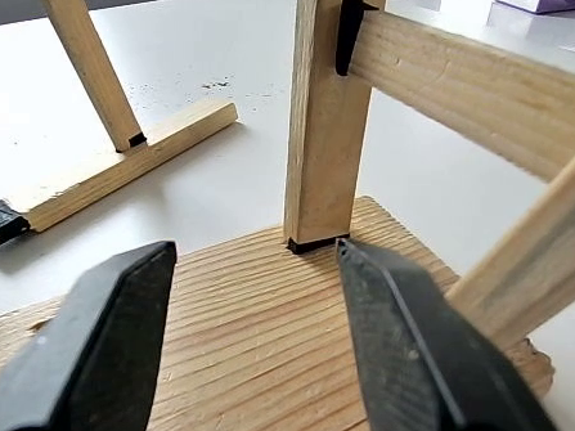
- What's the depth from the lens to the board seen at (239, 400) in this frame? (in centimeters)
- It's roughly 15.1 cm from the lens.
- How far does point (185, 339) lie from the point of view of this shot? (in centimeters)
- Point (185, 339) sits about 17.3 cm away.
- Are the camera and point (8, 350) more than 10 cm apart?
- Yes
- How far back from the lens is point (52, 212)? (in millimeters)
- Maybe 267 mm.
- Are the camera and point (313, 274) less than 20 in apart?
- Yes
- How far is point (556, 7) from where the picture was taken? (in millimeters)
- Roughly 594 mm from the viewpoint.
